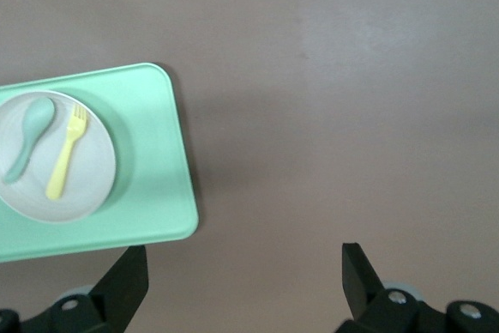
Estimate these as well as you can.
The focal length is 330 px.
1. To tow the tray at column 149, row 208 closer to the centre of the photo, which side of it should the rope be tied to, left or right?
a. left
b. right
b. right
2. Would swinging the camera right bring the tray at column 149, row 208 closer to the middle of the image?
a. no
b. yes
a. no
